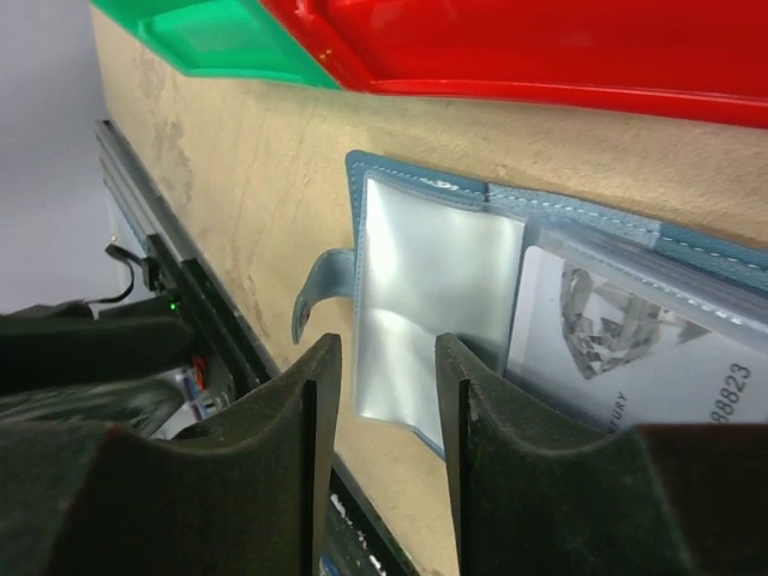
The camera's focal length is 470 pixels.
**Relative to where the card holder at (x=444, y=240) is in the frame, is the grey-white credit card at (x=609, y=357) up or down?
A. down
B. up**
A

**The gripper won't move. Which way, right or left in this image, does the grey-white credit card at (x=609, y=357) have to travel to get in line with it?
A. right
B. left**
B

**Given the location of the wallet at (x=628, y=318), what camera-frame translation (left/right, up/down, forward/back) would bring the card holder at (x=444, y=240) to it?
A. 3.1 cm left, 2.0 cm down, 4.3 cm back
B. 3.1 cm right, 2.0 cm down, 4.3 cm back**
B

